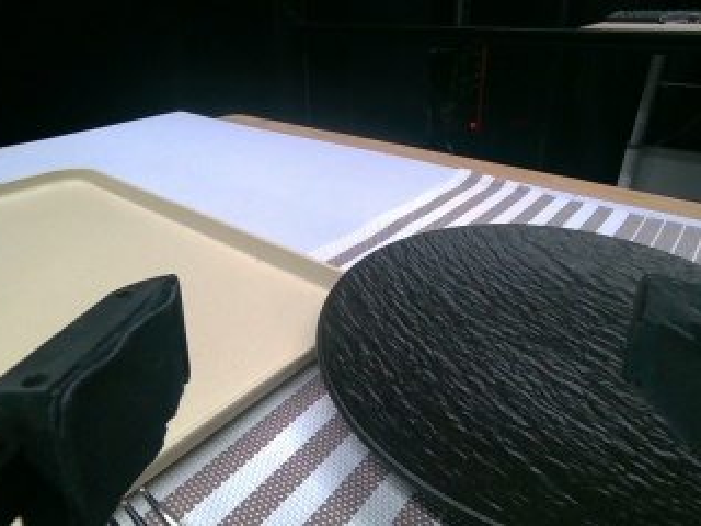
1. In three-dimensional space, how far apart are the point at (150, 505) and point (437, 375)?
about 11.6 cm
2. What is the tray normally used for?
Carrying or serving items
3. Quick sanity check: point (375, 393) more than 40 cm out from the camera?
no
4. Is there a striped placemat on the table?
Yes, there is.
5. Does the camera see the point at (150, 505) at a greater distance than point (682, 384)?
yes
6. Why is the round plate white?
The round plate is actually black, not white.
